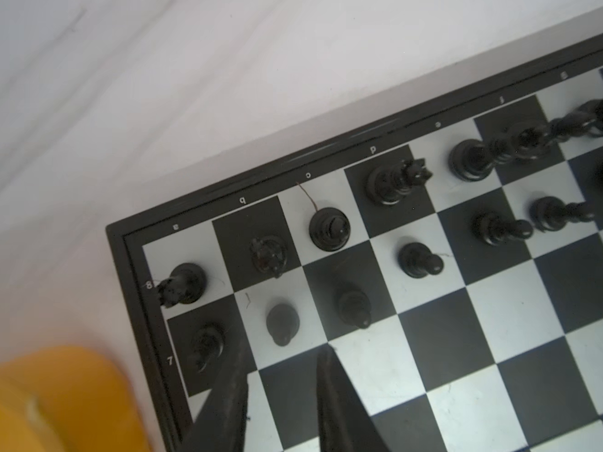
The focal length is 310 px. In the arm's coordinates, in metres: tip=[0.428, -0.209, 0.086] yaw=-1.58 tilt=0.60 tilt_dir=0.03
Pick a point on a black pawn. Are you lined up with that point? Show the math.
Black pawn: at (420, 262)
Spot straight below the gripper: (283, 318)
Offset right in the picture ~ 0.062 m
Offset up in the picture ~ 0.026 m
Picture right, in the arm's axes = (cos(yaw), sin(yaw)) = (cos(-1.58), sin(-1.58)) = (-0.009, -1.000)
Picture up, in the arm's axes = (-sin(yaw), cos(yaw)) = (1.000, -0.009)
Move = offset right * picture right + offset up * picture up = 0.062 * (-0.009, -1.000) + 0.026 * (1.000, -0.009) = (0.025, -0.062) m
New position = tip + move = (0.428, -0.209) + (0.025, -0.062) = (0.453, -0.271) m
Length of the move = sqrt(0.025**2 + (-0.062)**2) = 0.067 m
Lined up (within 0.02 m)? 0.067 >= 0.02, so no
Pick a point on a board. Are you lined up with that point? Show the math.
Board: at (545, 358)
Spot straight below the gripper: (283, 318)
Offset right in the picture ~ 0.124 m
Offset up in the picture ~ -0.018 m
Picture right, in the arm's axes = (cos(yaw), sin(yaw)) = (cos(-1.58), sin(-1.58)) = (-0.009, -1.000)
Picture up, in the arm's axes = (-sin(yaw), cos(yaw)) = (1.000, -0.009)
Move = offset right * picture right + offset up * picture up = 0.124 * (-0.009, -1.000) + (-0.018) * (1.000, -0.009) = (-0.019, -0.124) m
New position = tip + move = (0.428, -0.209) + (-0.019, -0.124) = (0.409, -0.333) m
Length of the move = sqrt((-0.019)**2 + (-0.124)**2) = 0.125 m
Lined up (within 0.02 m)? 0.125 >= 0.02, so no
